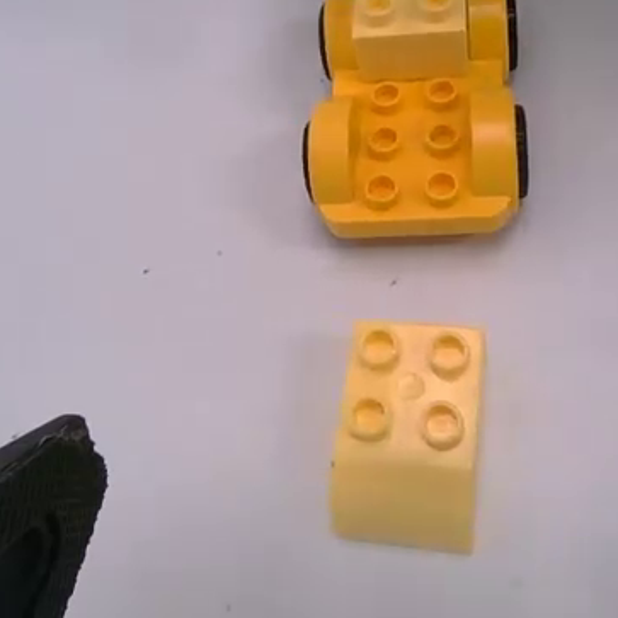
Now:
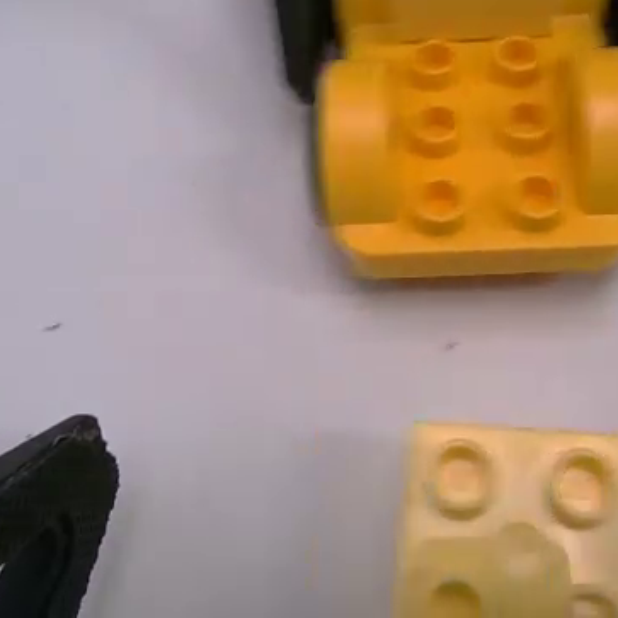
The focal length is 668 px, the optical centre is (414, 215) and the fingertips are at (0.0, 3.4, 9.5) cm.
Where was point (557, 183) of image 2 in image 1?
[457, 176]
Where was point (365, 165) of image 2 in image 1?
[333, 167]
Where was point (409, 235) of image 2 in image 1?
[362, 210]
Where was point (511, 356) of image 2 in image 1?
[431, 288]
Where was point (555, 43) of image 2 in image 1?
[468, 81]
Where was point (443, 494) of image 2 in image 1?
[367, 357]
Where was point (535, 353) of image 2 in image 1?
[447, 285]
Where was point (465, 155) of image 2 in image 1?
[403, 158]
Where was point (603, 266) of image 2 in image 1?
[493, 229]
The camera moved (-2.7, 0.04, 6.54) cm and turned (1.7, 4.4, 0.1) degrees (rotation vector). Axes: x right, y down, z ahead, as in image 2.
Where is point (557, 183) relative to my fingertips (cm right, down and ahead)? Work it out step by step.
Match in image 1: (457, 176)
Lens distortion: small
With the camera's turn undone = (457, 176) rotated by (-1.7, -4.4, -0.1) degrees = (406, 196)
Shift in x = 406 - 557 = -151 px
Pixels from centre = 406 - 414 = -8 px
Depth = (focal length × move right - pixels from centre × move ahead) / shift = (668 × (-2.7) - (-8) × 6.54) / (-151) = (-1803.6 - (-52.32)) / (-151) = -1751.28 / (-151) = 11.6 cm
Right of the camera = (x - centre x) × depth / focal length = (557 - 414) × 11.6 / 668 = 2.5 cm
Down from the camera = (y - centre y) × depth / focal length = (183 - 215) × 11.6 / 668 = -0.6 cm
From the fingertips = (right, down, depth) - fingertips = (2.5, -0.6, 11.6) - (0.0, 3.4, 9.5) = (2.5, -4.0, 2.1) cm
Is that point where the fingertips would close? no
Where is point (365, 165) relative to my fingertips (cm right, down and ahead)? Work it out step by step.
Match in image 1: (333, 167)
Lens distortion: small
With the camera's turn undone = (333, 167) rotated by (-1.7, -4.4, -0.1) degrees = (280, 187)
Shift in x = 280 - 365 = -85 px
Pixels from centre = 280 - 414 = -134 px
Depth = (focal length × move right - pixels from centre × move ahead) / shift = (668 × (-2.7) - (-134) × 6.54) / (-85) = (-1803.6 - (-876.36)) / (-85) = -927.24 / (-85) = 10.9 cm
Right of the camera = (x - centre x) × depth / focal length = (365 - 414) × 10.9 / 668 = -0.8 cm
Down from the camera = (y - centre y) × depth / focal length = (165 - 215) × 10.9 / 668 = -0.8 cm
From the fingertips = (right, down, depth) - fingertips = (-0.8, -0.8, 10.9) - (0.0, 3.4, 9.5) = (-0.8, -4.2, 1.4) cm
Is that point where the fingertips would close? no
